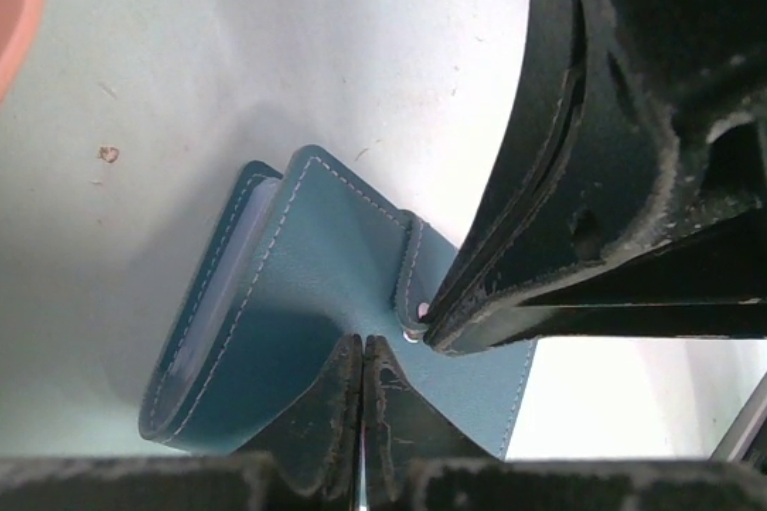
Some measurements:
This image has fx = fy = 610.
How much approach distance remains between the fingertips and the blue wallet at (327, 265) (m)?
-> 0.014 metres
